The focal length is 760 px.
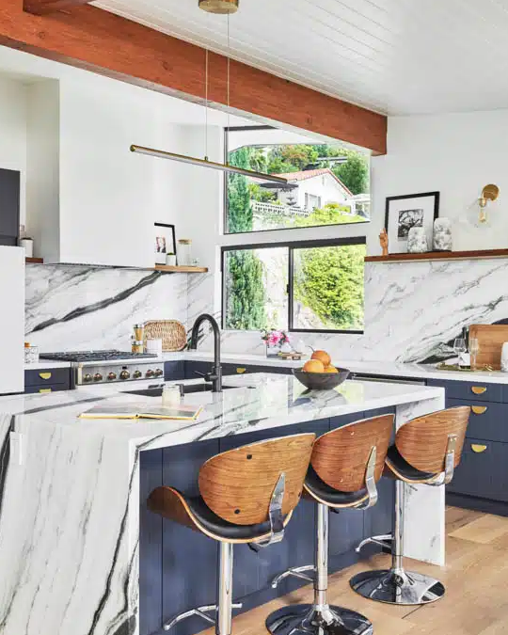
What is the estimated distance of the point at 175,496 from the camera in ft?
8.51

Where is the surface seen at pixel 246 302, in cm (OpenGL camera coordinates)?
(-7, 14, -716)

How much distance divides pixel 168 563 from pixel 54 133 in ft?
12.7

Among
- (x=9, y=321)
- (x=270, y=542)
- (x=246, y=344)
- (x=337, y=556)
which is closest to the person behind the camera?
(x=270, y=542)

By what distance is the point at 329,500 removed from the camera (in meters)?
2.98

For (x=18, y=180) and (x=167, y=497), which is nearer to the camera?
(x=167, y=497)

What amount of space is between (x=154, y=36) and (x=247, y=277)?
3336 millimetres

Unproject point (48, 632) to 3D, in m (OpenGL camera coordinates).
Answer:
(-0.73, -1.12, -2.70)

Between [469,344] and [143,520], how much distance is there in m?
3.34

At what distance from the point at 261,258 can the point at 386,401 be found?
361 centimetres

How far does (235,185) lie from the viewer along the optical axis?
7.20 metres

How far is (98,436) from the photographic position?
2.53m

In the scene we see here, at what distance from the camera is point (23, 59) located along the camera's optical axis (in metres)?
5.24

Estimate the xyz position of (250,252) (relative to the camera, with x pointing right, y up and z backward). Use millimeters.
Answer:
(-31, 603, -7087)

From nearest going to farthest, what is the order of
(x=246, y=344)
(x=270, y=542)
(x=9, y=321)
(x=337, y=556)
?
(x=270, y=542), (x=337, y=556), (x=9, y=321), (x=246, y=344)

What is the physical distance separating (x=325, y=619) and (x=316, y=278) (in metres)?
3.89

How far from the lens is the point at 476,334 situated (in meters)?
5.53

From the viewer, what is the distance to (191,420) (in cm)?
274

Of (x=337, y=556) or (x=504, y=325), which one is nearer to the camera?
(x=337, y=556)

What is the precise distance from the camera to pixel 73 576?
2604 mm

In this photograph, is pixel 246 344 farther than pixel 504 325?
Yes

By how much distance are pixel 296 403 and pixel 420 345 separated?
2813mm

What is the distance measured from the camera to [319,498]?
117 inches
